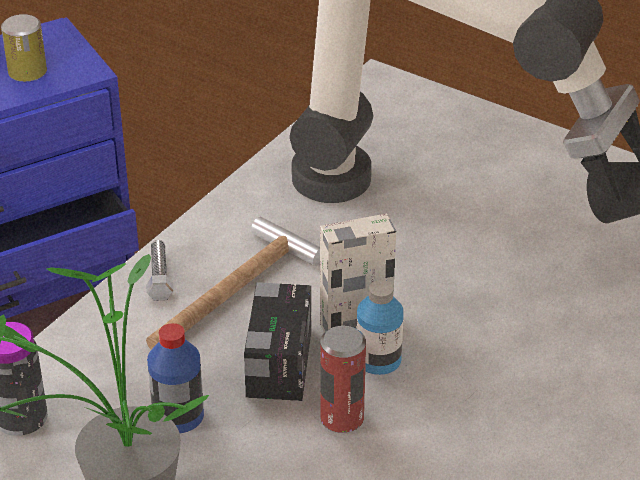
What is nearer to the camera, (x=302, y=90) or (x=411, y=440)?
(x=411, y=440)

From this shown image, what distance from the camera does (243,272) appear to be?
2026 millimetres

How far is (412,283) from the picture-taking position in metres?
2.05

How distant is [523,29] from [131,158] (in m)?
2.01

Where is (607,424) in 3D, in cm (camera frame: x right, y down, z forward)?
(34.9, 22.4, 184.4)

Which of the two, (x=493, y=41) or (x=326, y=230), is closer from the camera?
(x=326, y=230)

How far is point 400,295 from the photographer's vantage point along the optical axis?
6.650ft

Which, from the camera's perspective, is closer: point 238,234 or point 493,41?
point 238,234

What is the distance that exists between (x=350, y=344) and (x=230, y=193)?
50.8 centimetres

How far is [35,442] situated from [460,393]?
52.1 centimetres

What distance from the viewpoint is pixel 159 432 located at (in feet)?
5.54

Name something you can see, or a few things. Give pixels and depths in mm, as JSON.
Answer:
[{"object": "hammer", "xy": [246, 272], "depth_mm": 2027}, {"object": "bolt", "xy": [159, 277], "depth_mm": 2007}]

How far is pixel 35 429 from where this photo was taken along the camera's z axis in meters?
1.82

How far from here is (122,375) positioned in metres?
1.62

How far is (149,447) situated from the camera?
1.67 metres

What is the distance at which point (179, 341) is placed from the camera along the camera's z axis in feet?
5.78

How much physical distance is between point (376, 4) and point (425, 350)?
2.52 metres

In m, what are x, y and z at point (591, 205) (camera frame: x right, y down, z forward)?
(0.359, -0.046, 2.008)
